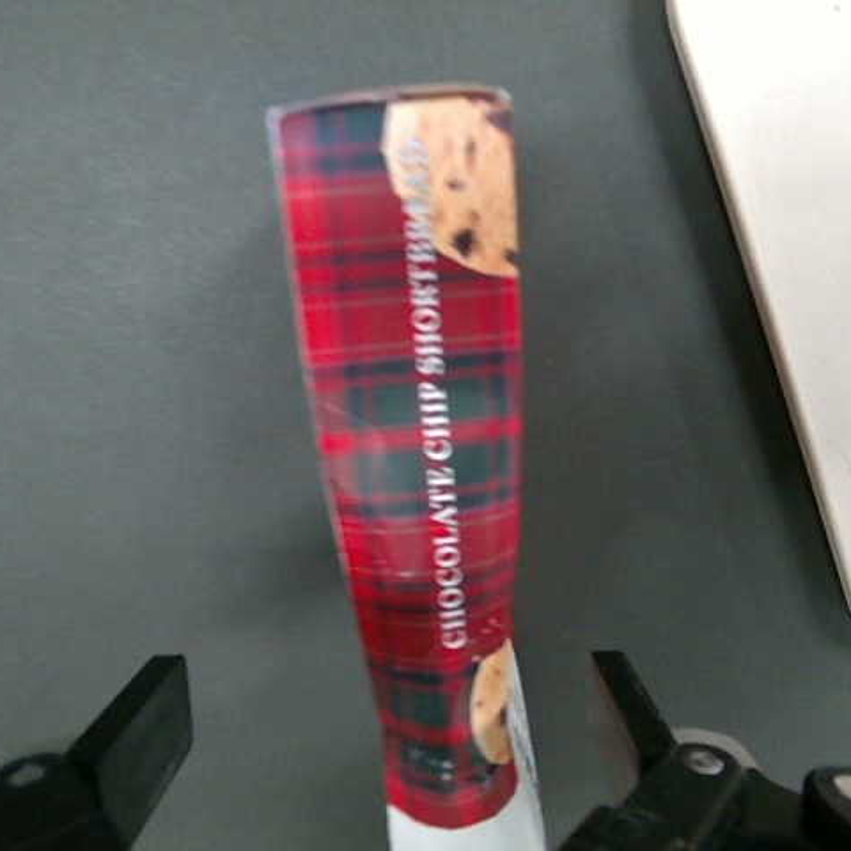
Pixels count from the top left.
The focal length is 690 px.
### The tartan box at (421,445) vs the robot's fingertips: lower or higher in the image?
higher

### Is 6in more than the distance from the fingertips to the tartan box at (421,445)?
yes

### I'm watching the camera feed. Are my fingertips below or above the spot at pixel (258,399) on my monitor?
below

